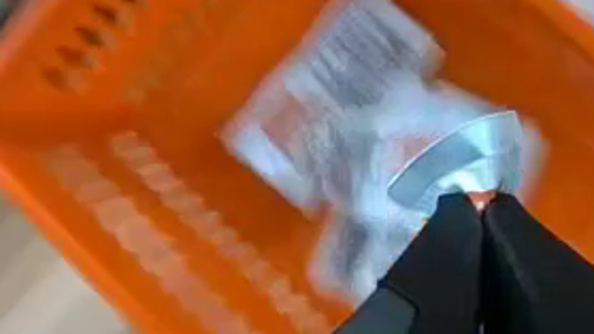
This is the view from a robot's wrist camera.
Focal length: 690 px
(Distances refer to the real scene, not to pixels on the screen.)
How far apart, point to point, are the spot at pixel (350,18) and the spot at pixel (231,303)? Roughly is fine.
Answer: 8cm
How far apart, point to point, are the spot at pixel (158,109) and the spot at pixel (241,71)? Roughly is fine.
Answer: 3cm
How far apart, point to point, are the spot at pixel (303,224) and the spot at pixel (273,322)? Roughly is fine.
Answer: 3cm
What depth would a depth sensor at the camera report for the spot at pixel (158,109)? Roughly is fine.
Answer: 21cm
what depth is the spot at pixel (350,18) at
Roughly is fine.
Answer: 19cm
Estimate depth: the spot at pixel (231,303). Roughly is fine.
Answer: 18cm
